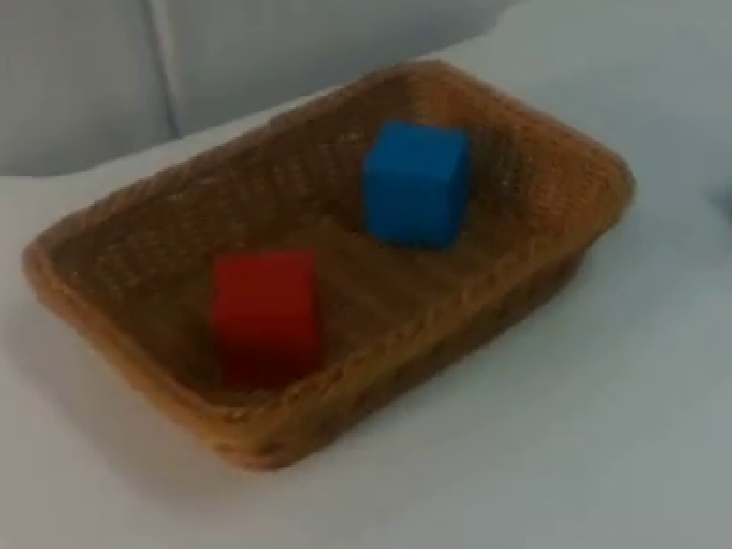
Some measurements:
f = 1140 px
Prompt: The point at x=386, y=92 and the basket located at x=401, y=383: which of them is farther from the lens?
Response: the point at x=386, y=92

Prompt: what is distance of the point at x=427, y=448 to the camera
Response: 55.9 centimeters

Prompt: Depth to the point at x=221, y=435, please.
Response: 49.5 centimeters

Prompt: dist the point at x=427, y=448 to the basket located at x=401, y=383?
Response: 3.6 centimeters

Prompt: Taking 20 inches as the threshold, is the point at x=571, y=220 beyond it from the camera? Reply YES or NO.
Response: YES

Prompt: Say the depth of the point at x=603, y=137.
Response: 77.0 centimeters

